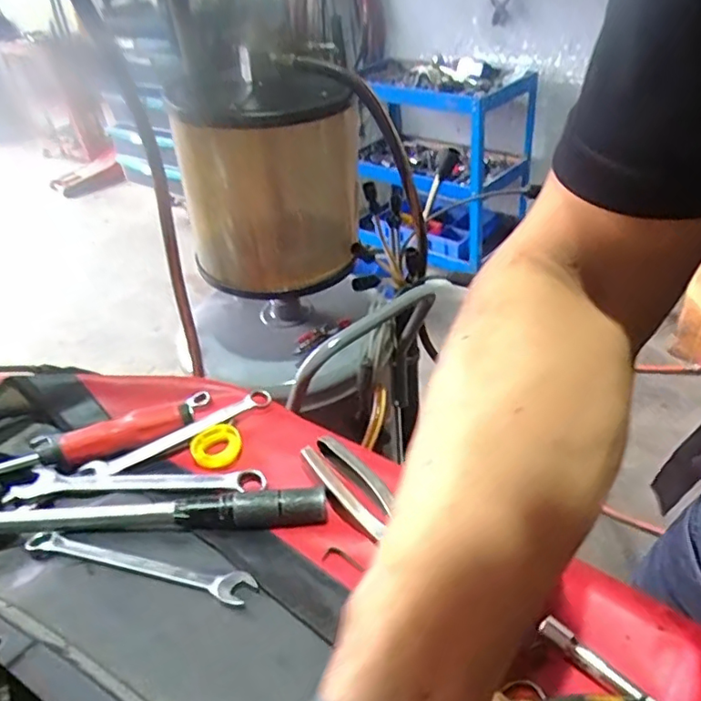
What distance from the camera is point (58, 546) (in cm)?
41.1

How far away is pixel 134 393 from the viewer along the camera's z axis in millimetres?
565

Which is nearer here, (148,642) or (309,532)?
(148,642)

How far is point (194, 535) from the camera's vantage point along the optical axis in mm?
427

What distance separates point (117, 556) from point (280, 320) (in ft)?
2.012

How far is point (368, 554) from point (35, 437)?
0.323 meters

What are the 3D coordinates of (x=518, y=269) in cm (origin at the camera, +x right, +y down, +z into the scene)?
(7.9, -3.8, 27.6)

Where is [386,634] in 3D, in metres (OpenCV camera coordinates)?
(0.012, 0.093, 0.191)

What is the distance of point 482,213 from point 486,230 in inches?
2.98

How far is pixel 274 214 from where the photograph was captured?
0.800m

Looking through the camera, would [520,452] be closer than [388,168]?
Yes

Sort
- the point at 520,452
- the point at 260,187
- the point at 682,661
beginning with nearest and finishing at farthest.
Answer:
the point at 520,452, the point at 682,661, the point at 260,187

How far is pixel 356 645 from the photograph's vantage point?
0.194 meters

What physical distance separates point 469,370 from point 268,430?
31.2cm

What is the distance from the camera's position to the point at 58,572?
1.289 feet

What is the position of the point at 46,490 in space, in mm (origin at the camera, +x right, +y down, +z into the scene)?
(-249, 115, 480)

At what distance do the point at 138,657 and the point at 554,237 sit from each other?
1.066 feet

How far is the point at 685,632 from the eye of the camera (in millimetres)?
360

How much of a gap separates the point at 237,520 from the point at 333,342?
37.1 centimetres

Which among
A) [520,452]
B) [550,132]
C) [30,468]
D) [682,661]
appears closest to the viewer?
[520,452]

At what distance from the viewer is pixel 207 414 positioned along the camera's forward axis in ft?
1.804

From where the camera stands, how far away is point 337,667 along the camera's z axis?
0.193 m

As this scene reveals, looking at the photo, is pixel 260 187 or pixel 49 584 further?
pixel 260 187
